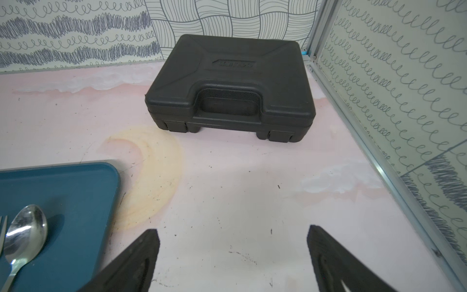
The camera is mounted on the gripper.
The remaining forward travel before the fingers are even with the black case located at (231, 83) is 18.7 cm.
To aim the arm at the black case, jog it 0.1 cm left and 5.5 cm up.
